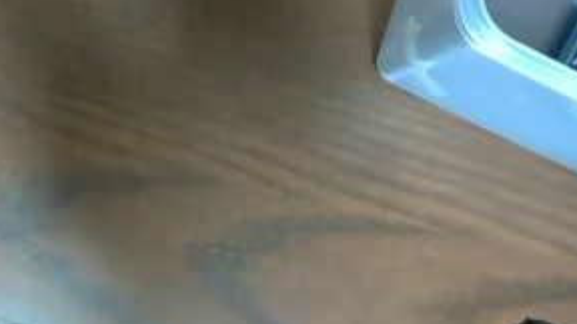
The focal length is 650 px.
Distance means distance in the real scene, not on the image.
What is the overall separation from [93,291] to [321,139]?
119mm

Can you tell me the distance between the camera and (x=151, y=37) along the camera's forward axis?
278mm

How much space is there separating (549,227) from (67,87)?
0.753 feet

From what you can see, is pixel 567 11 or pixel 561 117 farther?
pixel 567 11

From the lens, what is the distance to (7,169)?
25.5cm

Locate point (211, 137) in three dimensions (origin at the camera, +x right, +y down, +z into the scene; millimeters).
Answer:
(-34, -11, 282)

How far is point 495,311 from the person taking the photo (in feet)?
1.027

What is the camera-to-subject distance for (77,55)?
267 millimetres

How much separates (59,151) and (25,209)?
2.8 centimetres

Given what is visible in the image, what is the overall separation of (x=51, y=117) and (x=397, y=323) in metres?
0.175

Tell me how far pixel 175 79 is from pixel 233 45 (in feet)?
0.101

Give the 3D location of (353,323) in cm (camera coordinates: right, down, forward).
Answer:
(2.6, 6.9, 29.3)

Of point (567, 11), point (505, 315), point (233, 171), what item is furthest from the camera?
point (567, 11)

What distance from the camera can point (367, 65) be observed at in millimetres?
306

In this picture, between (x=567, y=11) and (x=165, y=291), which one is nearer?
(x=165, y=291)

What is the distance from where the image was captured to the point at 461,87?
0.866 feet

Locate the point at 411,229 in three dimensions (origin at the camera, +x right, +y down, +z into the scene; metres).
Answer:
(0.053, 0.029, 0.305)

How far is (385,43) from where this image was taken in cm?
29.9

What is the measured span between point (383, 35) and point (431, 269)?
108 mm

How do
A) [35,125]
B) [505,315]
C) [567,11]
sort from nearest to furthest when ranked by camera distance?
[35,125] < [505,315] < [567,11]

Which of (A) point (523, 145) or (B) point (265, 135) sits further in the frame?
(A) point (523, 145)

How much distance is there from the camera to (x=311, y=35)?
0.982ft

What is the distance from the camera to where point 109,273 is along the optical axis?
0.867 ft
